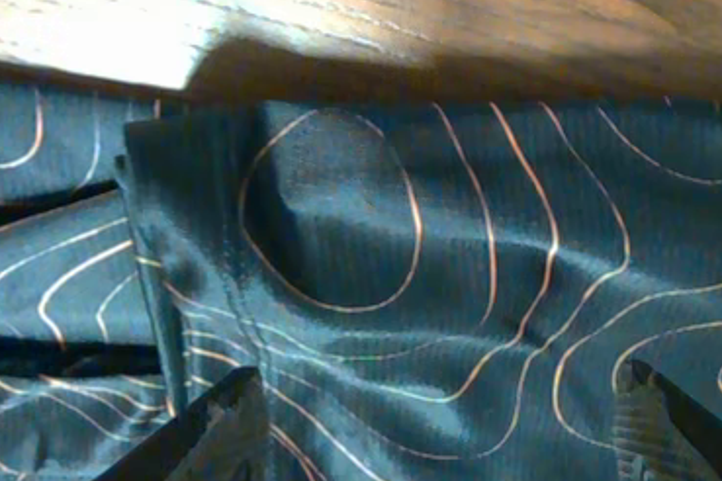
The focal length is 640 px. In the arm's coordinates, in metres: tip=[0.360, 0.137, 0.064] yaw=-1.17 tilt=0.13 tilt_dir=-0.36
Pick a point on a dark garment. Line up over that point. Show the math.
Dark garment: pixel (431, 257)
Going straight down, the gripper lands at: (416, 262)
Error right in the image: about 0.004 m
Error up in the image: about 0.001 m
Image right, in the arm's axes = (cos(yaw), sin(yaw)) = (cos(-1.17), sin(-1.17)) = (0.390, -0.921)
Image up, in the arm's axes = (-sin(yaw), cos(yaw)) = (0.921, 0.390)
Move = error right * image right + error up * image up = 0.004 * (0.390, -0.921) + 0.001 * (0.921, 0.390) = (0.002, -0.003) m
Target = tip + move = (0.360, 0.137) + (0.002, -0.003) = (0.362, 0.134) m
Distance to move = sqrt(0.002^2 + (-0.003)^2) = 0.004 m
Lined up before moving (within 0.02 m)? 0.004 < 0.02, so yes
